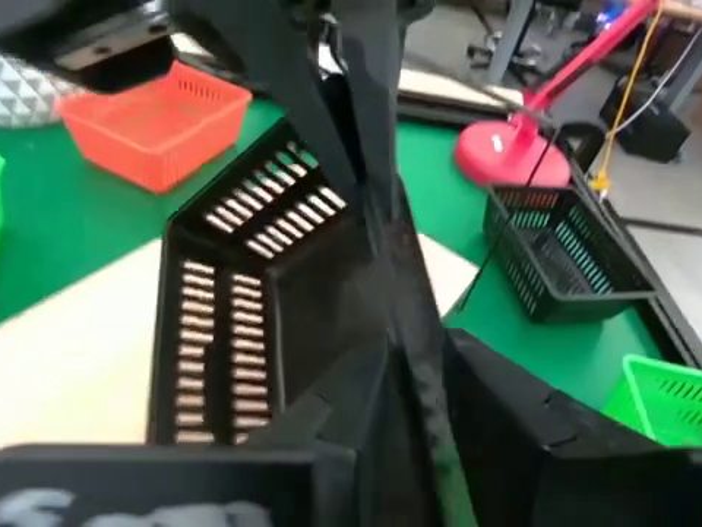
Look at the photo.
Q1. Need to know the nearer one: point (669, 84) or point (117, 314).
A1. Point (117, 314) is nearer the lens.

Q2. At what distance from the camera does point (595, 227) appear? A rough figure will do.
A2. Point (595, 227) sits about 0.47 m away.

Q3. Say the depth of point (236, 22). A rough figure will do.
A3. About 0.13 m from the camera.

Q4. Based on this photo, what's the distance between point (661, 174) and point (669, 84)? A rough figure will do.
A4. It comes to 0.67 m.

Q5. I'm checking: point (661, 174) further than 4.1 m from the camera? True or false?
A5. False

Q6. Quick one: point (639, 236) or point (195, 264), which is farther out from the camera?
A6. Point (639, 236) is more distant.

